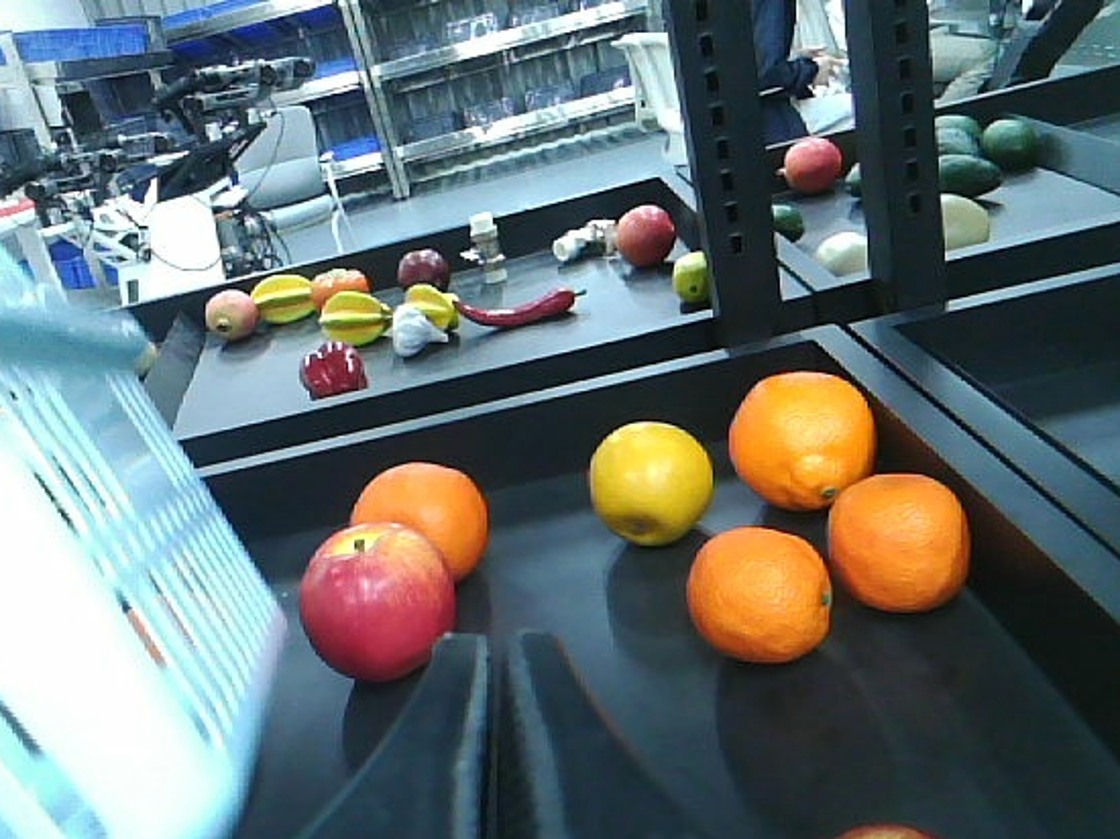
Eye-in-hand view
<question>In camera depth, does carrying the black display tray at pixel (974, 721) to the basket at pixel (66, 630) take it farther from the lens or closer to the lens?</question>
<answer>closer</answer>
<question>Should the basket at pixel (66, 630) go left or right if it is to be horizontally centred in this photo?</question>
<answer>right</answer>
<question>Does the apple have a width above 4 cm? Return a boolean.</question>
<answer>true</answer>
<question>Looking at this image, is the black display tray at pixel (974, 721) placed to the right or the left of the basket at pixel (66, 630)?</question>
<answer>right</answer>
<question>Which way across the photo must the apple be dragged so that it reaches the black display tray at pixel (974, 721)? Answer right or left.</question>
<answer>right</answer>
<question>In this photo, which way must the black display tray at pixel (974, 721) travel vertically to reach the apple: up or down?</question>
<answer>up</answer>
<question>To get the apple over to the basket at pixel (66, 630), would it have to move closer to the camera or farther from the camera?</question>
<answer>closer</answer>
